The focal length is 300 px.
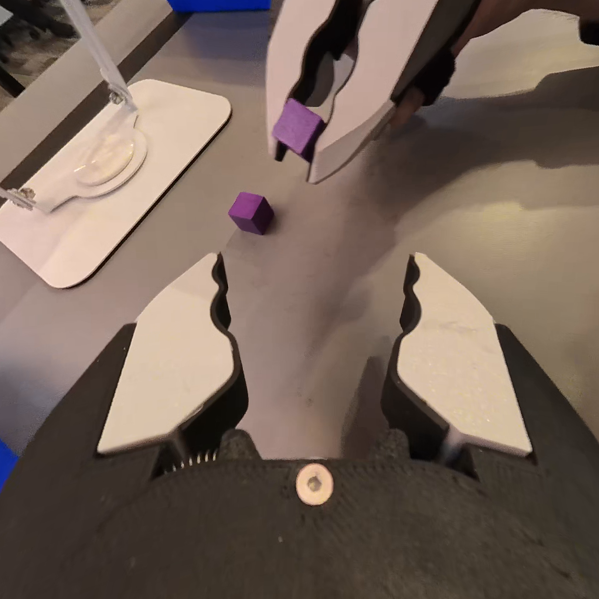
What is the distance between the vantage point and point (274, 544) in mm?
46

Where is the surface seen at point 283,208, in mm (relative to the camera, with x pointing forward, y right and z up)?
(218, -12, 69)

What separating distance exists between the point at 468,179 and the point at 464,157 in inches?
0.76

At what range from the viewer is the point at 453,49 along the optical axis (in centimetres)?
13.8

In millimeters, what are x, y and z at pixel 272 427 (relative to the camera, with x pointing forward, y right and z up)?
(167, -14, -68)

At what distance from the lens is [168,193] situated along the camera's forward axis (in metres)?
0.258

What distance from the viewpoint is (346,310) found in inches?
6.99

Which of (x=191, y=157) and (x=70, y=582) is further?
(x=191, y=157)

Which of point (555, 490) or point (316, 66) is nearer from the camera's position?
point (555, 490)

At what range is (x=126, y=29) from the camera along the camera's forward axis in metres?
0.410

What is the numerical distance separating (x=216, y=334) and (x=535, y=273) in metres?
0.169

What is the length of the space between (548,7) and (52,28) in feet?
13.345

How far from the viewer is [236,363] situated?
77mm

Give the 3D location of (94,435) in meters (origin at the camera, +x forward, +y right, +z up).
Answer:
(0.064, -0.041, -0.027)

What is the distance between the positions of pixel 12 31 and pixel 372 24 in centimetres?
476.1

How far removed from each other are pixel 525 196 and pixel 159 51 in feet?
1.446

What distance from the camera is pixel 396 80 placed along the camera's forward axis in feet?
0.401

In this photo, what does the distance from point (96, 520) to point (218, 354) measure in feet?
0.119

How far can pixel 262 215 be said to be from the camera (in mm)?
207

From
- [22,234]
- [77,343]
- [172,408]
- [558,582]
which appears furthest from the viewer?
[22,234]

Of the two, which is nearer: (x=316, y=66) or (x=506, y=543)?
(x=506, y=543)

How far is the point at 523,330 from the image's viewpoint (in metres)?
0.147

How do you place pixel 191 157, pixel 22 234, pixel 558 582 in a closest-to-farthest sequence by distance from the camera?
pixel 558 582 → pixel 191 157 → pixel 22 234
